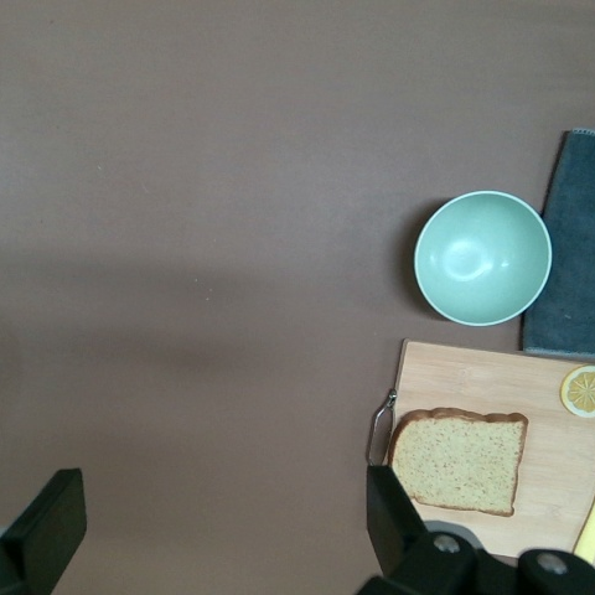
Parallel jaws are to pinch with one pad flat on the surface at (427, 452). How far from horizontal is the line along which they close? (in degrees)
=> ~89°
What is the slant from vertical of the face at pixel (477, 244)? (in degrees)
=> ~79°
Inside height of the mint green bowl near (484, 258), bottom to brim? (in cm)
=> ~3.9 cm
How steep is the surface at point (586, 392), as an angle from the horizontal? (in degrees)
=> ~2°
